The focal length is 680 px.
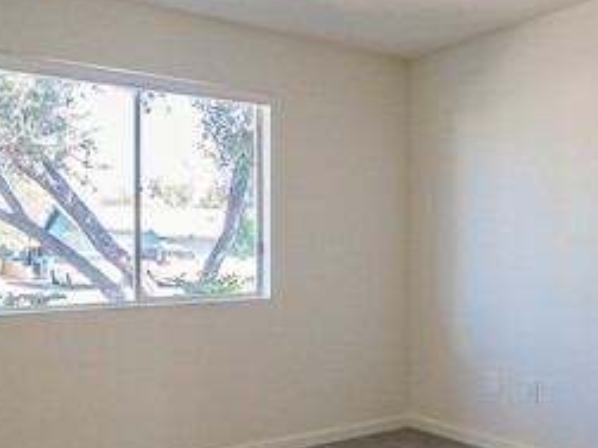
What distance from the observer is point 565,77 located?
3.59 m

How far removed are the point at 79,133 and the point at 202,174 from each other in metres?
0.68

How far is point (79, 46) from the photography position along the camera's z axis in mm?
3753

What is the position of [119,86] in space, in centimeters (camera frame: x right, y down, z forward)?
(-91, -73, 393)

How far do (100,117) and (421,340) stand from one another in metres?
2.43

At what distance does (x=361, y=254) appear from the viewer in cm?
458

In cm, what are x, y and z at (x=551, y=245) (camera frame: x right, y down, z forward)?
(144, 12, 365)

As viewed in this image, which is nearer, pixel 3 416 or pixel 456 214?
pixel 3 416

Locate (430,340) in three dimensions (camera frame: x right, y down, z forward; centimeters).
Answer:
(92, 80, 454)

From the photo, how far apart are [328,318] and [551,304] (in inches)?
57.7

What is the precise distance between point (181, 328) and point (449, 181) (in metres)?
1.91

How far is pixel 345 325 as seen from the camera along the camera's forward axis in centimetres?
449

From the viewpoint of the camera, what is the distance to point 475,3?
359cm

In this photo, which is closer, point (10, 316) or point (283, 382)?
point (10, 316)

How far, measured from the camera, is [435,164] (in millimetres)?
4537

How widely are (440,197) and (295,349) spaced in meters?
1.38

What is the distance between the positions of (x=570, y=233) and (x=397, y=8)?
1.56 m

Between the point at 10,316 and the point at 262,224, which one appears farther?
the point at 262,224

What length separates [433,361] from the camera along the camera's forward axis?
14.8 ft

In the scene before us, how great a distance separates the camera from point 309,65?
14.5ft

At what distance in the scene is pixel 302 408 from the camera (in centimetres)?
429
